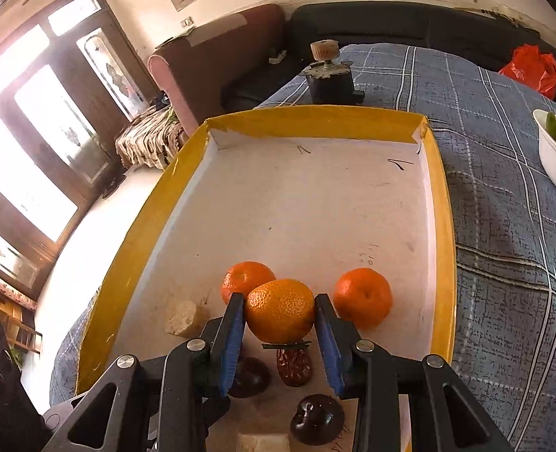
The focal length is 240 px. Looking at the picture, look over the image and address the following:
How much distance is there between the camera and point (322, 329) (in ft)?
0.30

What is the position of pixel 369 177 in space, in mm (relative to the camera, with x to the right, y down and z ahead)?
(77, -41, 189)

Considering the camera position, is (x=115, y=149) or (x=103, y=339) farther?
(x=115, y=149)

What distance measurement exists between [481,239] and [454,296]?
84mm

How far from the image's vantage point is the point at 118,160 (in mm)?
2291

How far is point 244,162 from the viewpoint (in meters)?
0.24

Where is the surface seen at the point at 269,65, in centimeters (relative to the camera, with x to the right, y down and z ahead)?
(-5.0, -92.2, 114.8)

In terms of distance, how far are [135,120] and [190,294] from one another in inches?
104.20

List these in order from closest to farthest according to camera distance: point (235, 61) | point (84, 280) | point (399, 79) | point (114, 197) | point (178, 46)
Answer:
point (399, 79), point (178, 46), point (235, 61), point (84, 280), point (114, 197)

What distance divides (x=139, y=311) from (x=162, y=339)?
0.04 m

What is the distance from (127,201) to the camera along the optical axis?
1.83 m

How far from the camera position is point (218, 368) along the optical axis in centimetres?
6.6

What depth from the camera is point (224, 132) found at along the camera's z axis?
24.9 centimetres

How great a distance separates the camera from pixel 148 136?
1.55m

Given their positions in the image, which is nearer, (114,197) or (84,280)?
(84,280)

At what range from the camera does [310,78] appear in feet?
0.83

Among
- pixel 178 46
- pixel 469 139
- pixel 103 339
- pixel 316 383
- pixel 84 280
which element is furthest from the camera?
pixel 84 280

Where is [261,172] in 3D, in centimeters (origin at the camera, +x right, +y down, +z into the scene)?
(-1.6, -5.1, 22.5)

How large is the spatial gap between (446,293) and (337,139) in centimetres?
17.3

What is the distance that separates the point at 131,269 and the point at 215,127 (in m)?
0.17

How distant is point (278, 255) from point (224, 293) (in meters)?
0.05

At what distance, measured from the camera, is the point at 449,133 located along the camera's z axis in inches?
7.47
